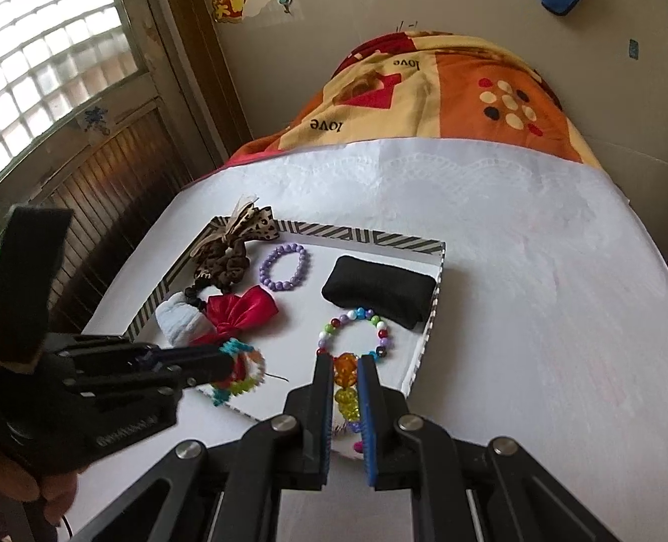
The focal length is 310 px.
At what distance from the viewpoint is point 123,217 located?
0.550 meters

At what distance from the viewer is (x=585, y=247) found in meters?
0.288

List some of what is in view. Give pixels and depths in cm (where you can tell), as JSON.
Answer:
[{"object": "orange blanket", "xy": [454, 87], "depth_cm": 44.8}, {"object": "purple bead bracelet", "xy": [285, 267]}, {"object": "clear rainbow bead bracelet", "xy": [345, 383]}, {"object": "multicolour bead bracelet", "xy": [359, 330]}]

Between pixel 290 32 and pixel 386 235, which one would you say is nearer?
pixel 386 235

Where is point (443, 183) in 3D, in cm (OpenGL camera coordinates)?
(13.9, 11.4, -36.6)

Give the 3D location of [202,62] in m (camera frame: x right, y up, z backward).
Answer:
(-0.342, 0.545, -0.610)

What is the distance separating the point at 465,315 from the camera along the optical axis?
283mm

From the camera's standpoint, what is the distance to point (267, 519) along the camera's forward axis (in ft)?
0.154

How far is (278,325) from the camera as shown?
1.050ft

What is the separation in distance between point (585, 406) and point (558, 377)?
0.139 ft

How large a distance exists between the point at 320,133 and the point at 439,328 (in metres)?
0.364

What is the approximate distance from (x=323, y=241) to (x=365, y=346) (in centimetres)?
15.1

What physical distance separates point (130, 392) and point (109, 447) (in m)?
0.033

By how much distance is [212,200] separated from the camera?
0.492 m

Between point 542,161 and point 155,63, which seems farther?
point 155,63

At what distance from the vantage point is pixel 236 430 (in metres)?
0.247

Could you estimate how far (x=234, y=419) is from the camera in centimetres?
25.5

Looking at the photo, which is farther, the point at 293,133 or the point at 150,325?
the point at 293,133
